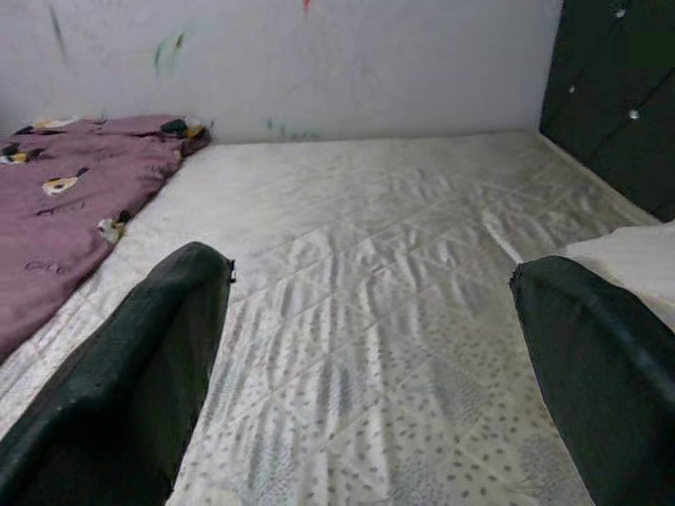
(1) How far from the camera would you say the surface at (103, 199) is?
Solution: Depth: 968mm.
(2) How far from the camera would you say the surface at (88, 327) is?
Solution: Depth: 656mm.
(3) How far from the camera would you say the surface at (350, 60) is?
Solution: Depth: 1241mm.
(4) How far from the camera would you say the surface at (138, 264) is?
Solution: Depth: 800mm.
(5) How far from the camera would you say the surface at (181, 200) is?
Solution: Depth: 1016mm.
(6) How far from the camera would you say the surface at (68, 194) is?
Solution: Depth: 1008mm.
